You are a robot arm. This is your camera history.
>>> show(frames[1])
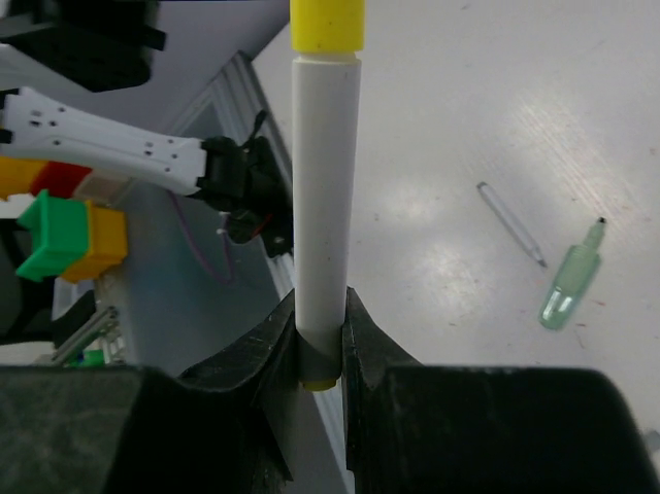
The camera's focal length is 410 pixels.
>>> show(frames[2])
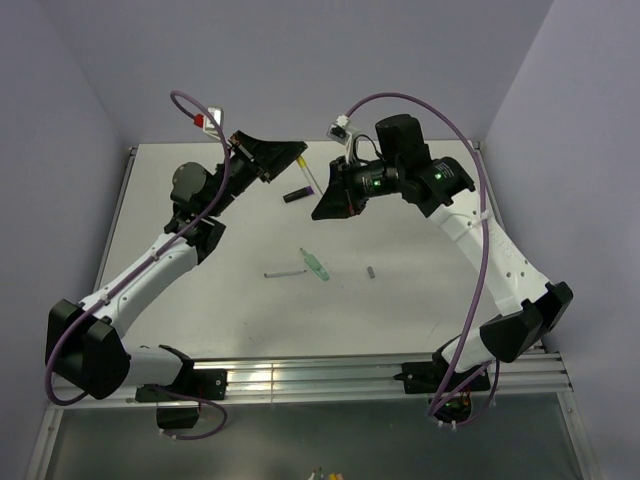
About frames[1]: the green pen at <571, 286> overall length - 12 cm
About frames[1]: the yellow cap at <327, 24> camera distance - 7 cm
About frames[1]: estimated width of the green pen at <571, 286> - 3 cm
